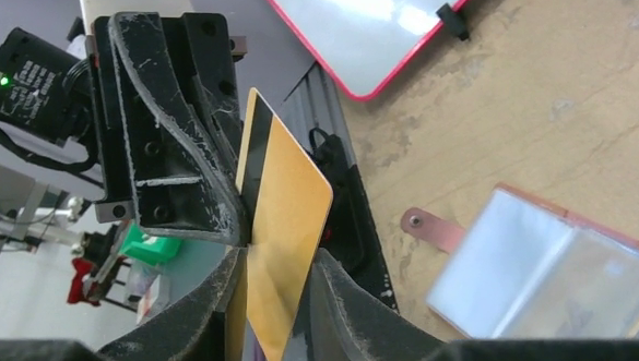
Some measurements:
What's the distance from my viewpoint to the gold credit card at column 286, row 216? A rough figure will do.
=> The camera sees the gold credit card at column 286, row 216 at a depth of 135 millimetres.
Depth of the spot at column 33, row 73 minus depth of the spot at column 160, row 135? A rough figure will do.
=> The depth of the spot at column 33, row 73 minus the depth of the spot at column 160, row 135 comes out to 38 millimetres.
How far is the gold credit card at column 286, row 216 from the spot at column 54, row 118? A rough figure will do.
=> The straight-line distance between the gold credit card at column 286, row 216 and the spot at column 54, row 118 is 199 millimetres.
